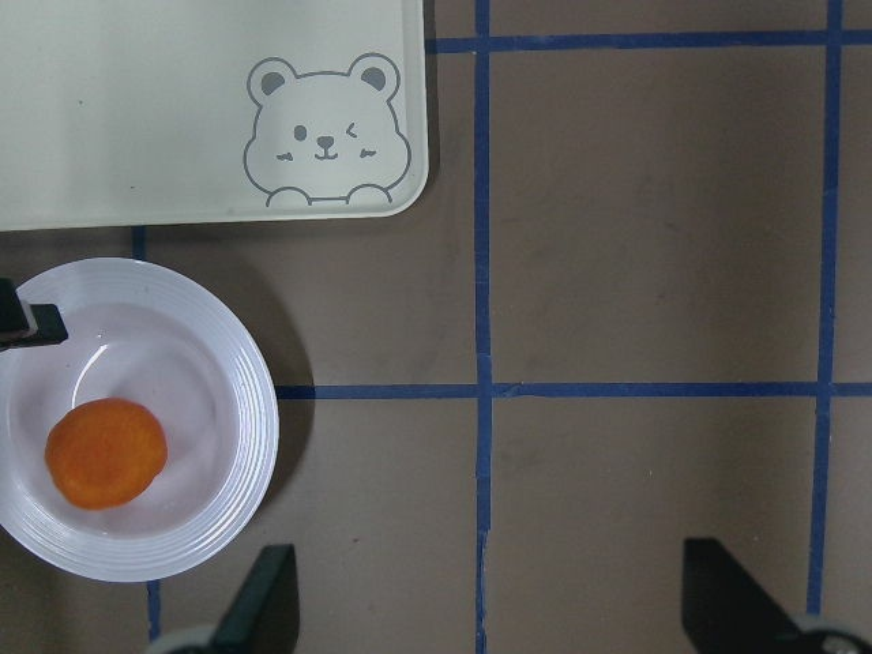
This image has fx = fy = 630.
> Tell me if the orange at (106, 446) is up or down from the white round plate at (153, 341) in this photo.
down
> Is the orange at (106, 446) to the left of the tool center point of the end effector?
yes
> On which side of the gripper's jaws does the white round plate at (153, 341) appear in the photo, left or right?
left
